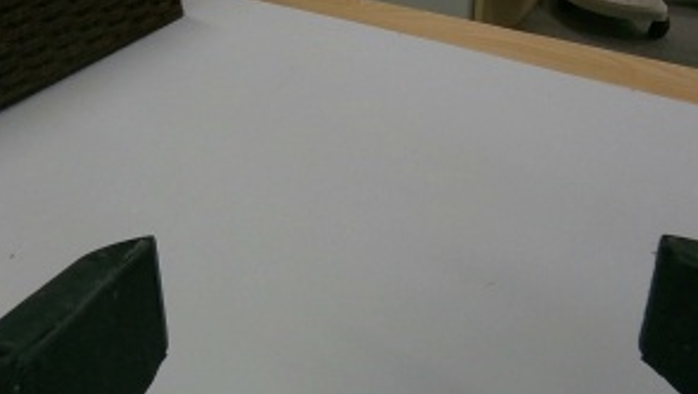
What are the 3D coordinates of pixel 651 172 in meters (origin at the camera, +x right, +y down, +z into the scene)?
(0.182, -0.015, 0.308)

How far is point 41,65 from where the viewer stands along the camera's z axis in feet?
1.415

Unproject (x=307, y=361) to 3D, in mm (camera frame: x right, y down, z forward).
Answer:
(-19, 75, 230)

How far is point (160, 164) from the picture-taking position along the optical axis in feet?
1.147

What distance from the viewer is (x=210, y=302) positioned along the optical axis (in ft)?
0.853

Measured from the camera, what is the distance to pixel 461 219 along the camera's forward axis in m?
0.290

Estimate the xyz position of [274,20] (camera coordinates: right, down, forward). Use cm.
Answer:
(-7.3, -17.2, 51.2)

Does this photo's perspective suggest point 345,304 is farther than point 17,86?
No

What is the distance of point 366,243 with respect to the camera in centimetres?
28.2

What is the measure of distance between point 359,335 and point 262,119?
19.9cm

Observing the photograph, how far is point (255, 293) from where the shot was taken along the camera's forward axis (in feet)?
0.860

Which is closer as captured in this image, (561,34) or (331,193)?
(331,193)

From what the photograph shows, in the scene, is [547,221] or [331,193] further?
[331,193]

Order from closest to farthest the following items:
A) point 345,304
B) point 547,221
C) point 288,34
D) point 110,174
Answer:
point 345,304 → point 547,221 → point 110,174 → point 288,34

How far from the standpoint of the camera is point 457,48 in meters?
0.441

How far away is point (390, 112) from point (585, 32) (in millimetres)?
1506

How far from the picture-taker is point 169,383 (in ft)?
0.746

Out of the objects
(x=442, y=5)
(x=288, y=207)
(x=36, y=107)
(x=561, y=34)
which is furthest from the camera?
(x=561, y=34)

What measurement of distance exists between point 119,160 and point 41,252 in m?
0.086

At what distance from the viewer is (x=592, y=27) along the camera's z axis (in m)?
1.637

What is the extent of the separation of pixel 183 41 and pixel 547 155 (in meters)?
0.345

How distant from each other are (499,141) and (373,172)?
0.288 feet

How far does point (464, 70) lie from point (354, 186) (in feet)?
0.525
